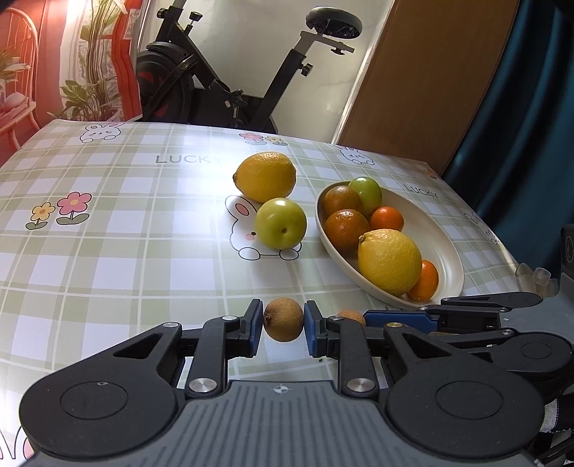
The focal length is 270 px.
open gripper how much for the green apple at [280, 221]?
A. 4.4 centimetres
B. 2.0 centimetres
A
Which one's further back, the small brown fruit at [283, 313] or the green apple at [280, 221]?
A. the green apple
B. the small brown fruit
A
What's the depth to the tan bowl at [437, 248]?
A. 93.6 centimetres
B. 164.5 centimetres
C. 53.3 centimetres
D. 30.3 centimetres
D
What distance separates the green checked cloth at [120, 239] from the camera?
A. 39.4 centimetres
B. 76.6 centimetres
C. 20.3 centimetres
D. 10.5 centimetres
C
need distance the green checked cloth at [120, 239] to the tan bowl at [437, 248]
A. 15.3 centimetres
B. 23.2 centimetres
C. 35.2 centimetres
C
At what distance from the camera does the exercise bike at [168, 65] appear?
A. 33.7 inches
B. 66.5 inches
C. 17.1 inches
A
